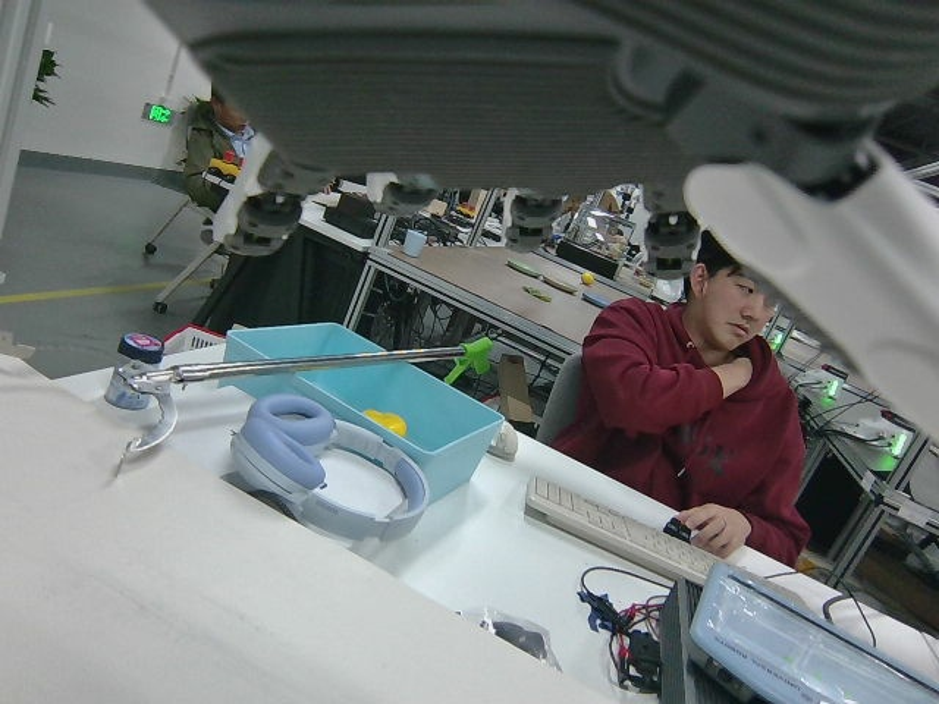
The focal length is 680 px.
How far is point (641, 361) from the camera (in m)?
1.146
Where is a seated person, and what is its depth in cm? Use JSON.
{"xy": [690, 396], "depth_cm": 111.9}
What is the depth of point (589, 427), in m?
1.229
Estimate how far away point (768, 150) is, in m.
0.072
